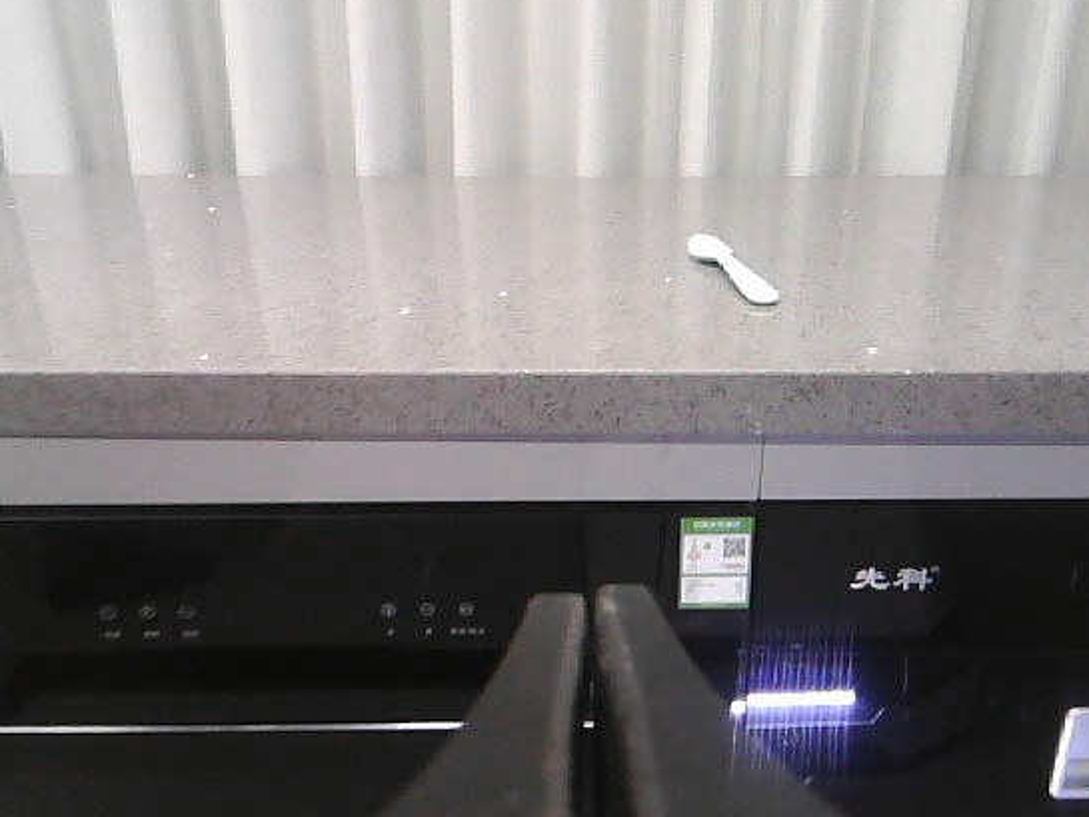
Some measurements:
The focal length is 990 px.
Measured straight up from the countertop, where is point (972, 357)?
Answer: 0.0 cm.
